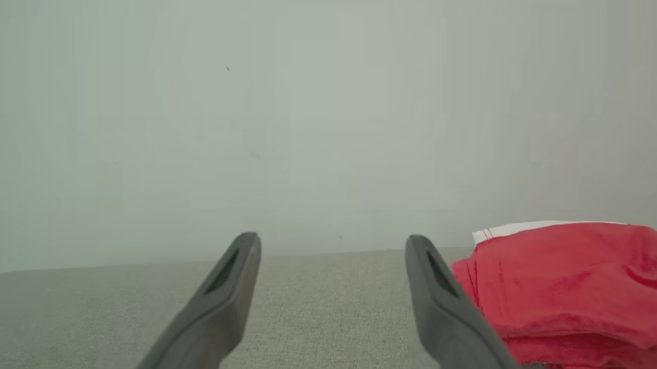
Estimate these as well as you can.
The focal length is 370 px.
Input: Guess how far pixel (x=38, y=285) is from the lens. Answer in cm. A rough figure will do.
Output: 49
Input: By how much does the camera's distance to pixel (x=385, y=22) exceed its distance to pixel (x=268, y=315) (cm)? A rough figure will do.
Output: 20
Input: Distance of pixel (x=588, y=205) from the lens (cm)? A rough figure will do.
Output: 58
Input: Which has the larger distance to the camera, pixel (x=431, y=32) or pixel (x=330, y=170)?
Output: pixel (x=330, y=170)
